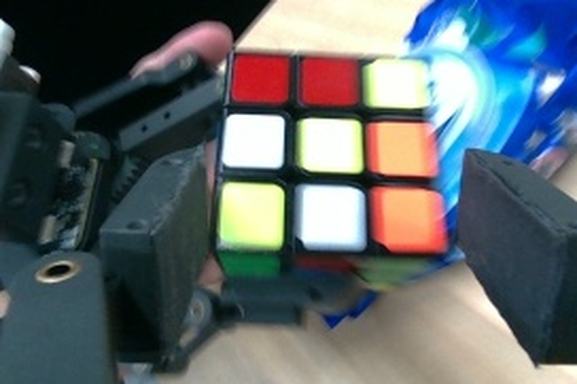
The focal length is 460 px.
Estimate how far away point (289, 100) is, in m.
0.13
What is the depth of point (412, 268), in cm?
11.5
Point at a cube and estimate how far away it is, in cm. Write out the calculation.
Pixel: (329, 166)
Edges: (217, 164), (437, 175)
Apparent size = √((437 - 217)² + (175 - 164)²) = 220 px
Real size ≈ 5.7 cm
Distance = focal length × real size / apparent size = 460 × 5.7 / 220 = 11.9 cm
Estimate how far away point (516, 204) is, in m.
0.08
